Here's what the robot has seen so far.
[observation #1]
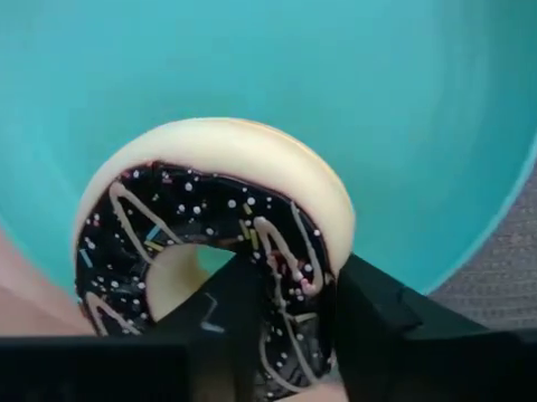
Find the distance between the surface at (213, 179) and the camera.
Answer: 8cm
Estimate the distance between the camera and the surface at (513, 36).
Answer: 13cm
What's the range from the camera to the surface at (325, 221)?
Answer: 8cm
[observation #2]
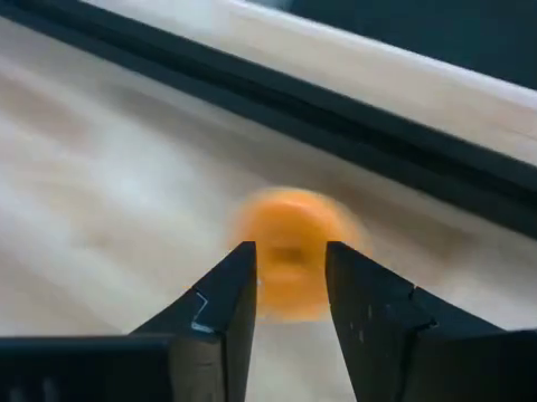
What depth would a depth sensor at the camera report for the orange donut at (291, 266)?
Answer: 14cm
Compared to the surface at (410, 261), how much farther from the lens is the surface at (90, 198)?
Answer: 6cm
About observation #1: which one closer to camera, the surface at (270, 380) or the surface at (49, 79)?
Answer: The surface at (270, 380)
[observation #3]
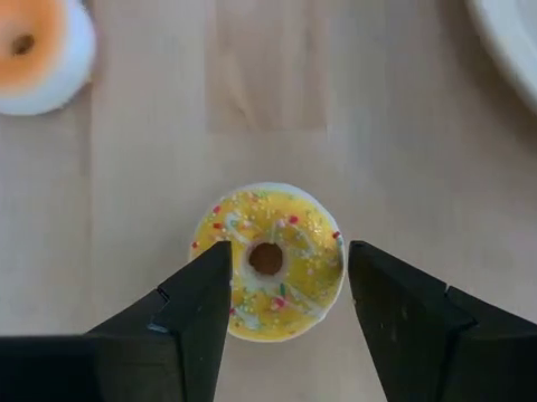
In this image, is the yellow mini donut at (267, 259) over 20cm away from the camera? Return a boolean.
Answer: False
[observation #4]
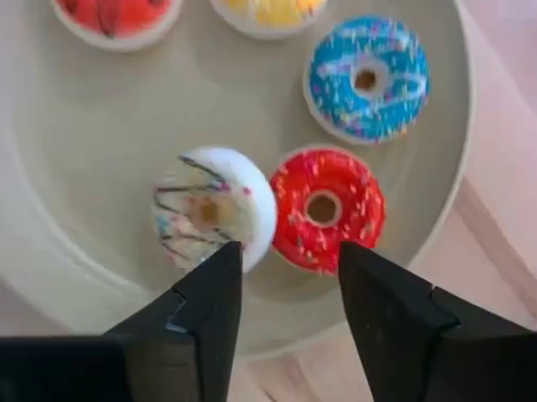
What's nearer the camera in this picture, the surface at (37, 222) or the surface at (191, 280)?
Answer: The surface at (191, 280)
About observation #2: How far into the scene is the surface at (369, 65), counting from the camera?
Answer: 14cm
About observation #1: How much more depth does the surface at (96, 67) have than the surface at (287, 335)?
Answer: 5cm
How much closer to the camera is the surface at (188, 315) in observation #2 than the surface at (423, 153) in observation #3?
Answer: 6cm
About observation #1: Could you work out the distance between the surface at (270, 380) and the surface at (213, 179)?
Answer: 6cm
